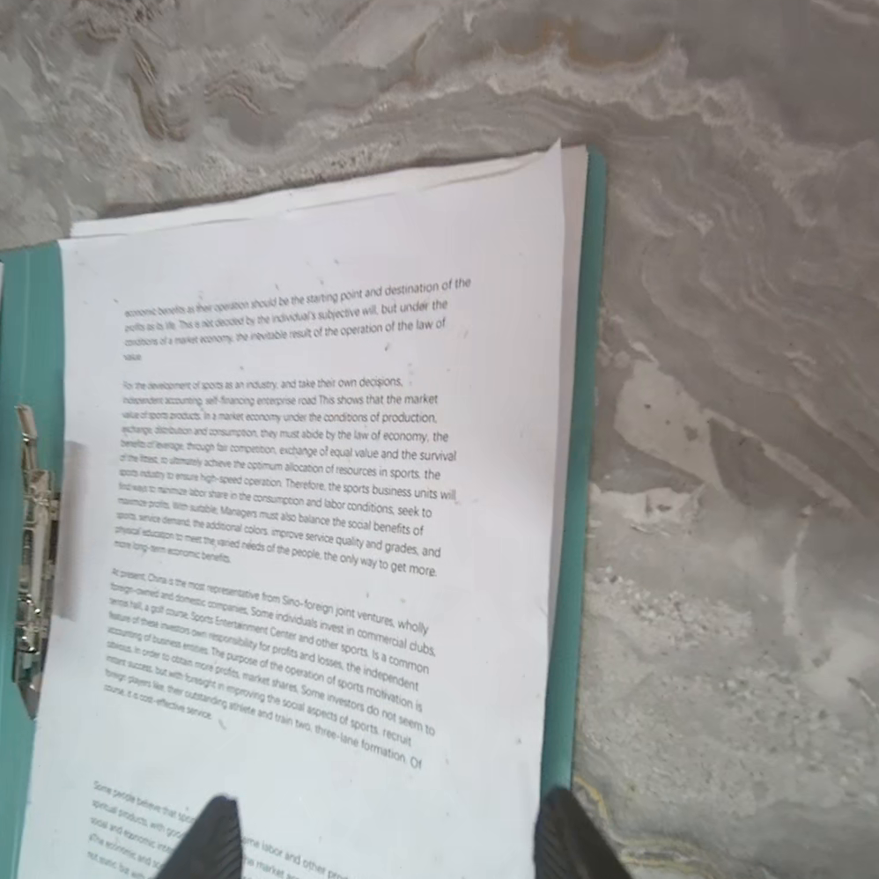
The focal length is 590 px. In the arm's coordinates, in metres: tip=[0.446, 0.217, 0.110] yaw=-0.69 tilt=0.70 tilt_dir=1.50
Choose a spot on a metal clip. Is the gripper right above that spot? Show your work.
Metal clip: at (37, 569)
Where the gripper would land: (502, 695)
Offset right in the image ≈ -0.199 m
Offset up in the image ≈ 0.033 m
Image right, in the arm's axes = (cos(yaw), sin(yaw)) = (cos(-0.69), sin(-0.69)) = (0.771, -0.637)
Image up, in the arm's axes = (-sin(yaw), cos(yaw)) = (0.637, 0.771)
Move = offset right * image right + offset up * image up = -0.199 * (0.771, -0.637) + 0.033 * (0.637, 0.771) = (-0.132, 0.152) m
New position = tip + move = (0.446, 0.217) + (-0.132, 0.152) = (0.314, 0.369) m
Length of the move = sqrt((-0.132)^2 + 0.152^2) = 0.201 m
Lined up (within 0.02 m)? 0.201 >= 0.02, so no
